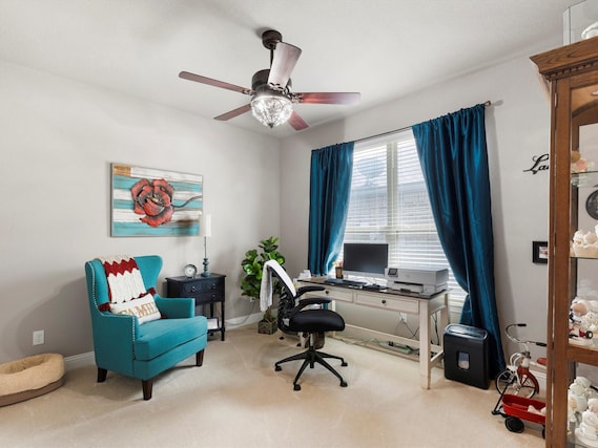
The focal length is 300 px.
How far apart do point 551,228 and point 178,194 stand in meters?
3.40

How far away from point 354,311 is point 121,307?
253 centimetres

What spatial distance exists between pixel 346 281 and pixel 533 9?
2.61 meters

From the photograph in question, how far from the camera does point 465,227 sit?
2753 millimetres

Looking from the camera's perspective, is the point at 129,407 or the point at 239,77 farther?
the point at 239,77

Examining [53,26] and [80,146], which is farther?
[80,146]

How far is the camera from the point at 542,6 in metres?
2.02

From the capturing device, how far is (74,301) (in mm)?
2860

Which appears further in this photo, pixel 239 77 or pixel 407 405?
pixel 239 77

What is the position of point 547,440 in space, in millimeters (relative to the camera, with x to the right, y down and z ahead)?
(1029, 899, 1277)

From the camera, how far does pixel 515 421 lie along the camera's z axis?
192 centimetres

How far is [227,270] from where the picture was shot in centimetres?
408

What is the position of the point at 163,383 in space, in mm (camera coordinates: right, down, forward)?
(-1131, 1331, 2511)

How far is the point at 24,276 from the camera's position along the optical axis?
102 inches

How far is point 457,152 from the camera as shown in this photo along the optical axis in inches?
111

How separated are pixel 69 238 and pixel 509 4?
13.0 ft

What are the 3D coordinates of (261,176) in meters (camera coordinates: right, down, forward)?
(-0.56, -0.70, 4.48)

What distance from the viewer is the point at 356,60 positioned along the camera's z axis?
2.60 meters

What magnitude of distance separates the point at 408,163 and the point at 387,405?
237 centimetres

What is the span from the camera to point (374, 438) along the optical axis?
1857 millimetres

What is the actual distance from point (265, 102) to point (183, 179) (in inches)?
73.0
